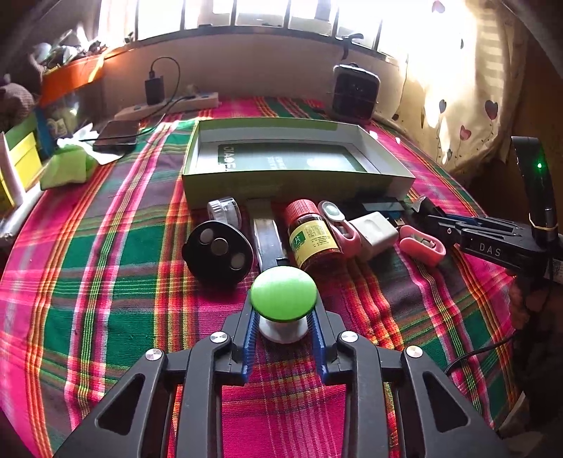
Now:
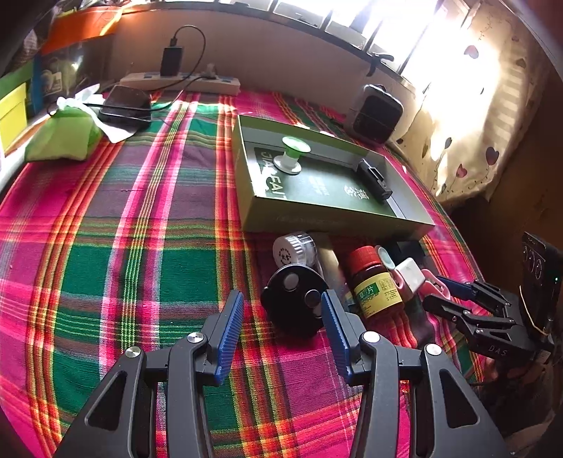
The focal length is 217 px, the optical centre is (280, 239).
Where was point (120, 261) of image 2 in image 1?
[100, 242]
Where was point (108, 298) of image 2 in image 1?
[88, 267]
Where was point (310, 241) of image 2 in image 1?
[231, 201]
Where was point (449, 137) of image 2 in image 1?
[442, 100]
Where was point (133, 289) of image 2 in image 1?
[104, 259]
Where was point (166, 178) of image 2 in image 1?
[141, 182]
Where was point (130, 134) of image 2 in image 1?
[119, 156]
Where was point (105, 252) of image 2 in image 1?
[91, 238]
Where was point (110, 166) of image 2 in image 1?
[103, 182]
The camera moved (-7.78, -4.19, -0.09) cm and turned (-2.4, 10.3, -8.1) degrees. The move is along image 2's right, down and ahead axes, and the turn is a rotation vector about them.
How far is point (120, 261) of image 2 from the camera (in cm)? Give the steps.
Match in image 1: (100, 242)
Lens distortion: too large to triangulate
Depth ≈ 11.4 cm
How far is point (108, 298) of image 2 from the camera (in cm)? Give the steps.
Match in image 1: (88, 267)
Lens distortion: too large to triangulate
Depth ≈ 9.7 cm
